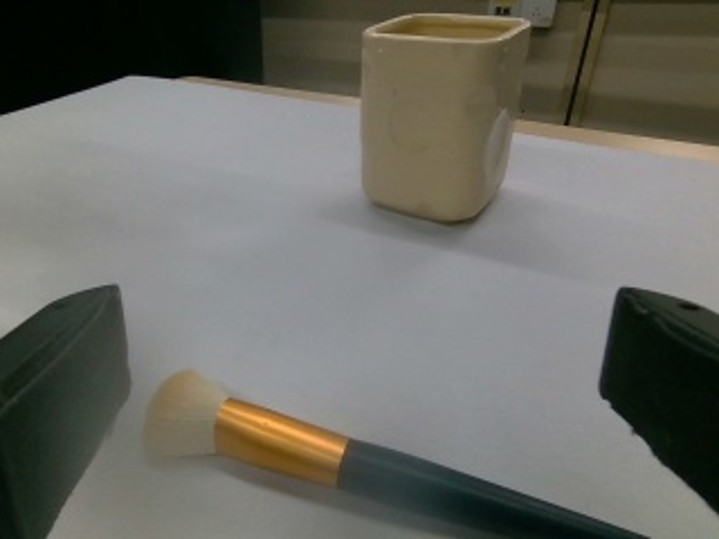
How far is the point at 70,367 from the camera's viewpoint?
66 millimetres

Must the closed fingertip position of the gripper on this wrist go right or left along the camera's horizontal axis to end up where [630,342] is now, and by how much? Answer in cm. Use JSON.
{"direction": "right", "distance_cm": 4.7}

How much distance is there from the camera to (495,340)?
9.04 inches

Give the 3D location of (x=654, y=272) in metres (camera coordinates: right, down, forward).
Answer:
(0.156, 0.002, 0.273)

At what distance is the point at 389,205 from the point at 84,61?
1103mm

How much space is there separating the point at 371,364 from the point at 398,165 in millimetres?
137

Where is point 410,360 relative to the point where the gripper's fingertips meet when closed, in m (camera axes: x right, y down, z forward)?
(0.023, 0.034, 0.107)

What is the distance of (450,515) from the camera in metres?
0.157

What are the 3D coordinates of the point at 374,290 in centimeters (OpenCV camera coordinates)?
(0.7, 1.1, 26.0)

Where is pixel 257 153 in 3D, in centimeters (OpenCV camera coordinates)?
(-9.0, -10.1, 42.0)

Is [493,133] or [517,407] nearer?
[517,407]

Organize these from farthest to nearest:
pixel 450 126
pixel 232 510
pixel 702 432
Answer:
1. pixel 450 126
2. pixel 232 510
3. pixel 702 432

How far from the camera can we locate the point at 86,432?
69 mm

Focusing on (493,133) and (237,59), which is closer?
(493,133)

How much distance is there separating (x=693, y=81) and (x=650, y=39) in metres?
0.149

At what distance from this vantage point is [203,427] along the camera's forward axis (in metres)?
0.167

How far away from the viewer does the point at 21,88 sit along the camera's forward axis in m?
0.999

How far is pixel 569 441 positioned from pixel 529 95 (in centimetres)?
145.9

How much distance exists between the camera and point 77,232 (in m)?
0.310

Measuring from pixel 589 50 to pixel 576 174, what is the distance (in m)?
1.177

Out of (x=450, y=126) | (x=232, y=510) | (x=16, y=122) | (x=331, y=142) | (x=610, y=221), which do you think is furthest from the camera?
(x=16, y=122)

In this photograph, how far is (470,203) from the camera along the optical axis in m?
0.303

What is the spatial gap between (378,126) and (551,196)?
13.7 centimetres

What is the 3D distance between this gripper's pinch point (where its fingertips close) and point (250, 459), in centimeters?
9.1

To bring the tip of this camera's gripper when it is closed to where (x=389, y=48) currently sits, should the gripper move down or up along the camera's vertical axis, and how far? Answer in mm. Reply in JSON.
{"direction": "up", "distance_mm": 127}

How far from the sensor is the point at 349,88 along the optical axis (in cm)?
170.7
